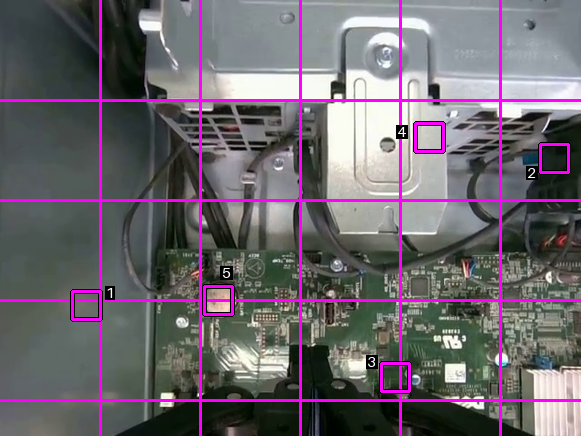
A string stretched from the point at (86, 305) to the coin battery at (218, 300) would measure 81 mm.
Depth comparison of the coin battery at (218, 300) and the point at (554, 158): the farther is the coin battery at (218, 300).
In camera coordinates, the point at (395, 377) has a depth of 220 mm.
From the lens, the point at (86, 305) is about 145 mm away.
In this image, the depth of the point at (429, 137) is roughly 144 mm.
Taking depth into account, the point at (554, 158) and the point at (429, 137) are 77 mm apart.
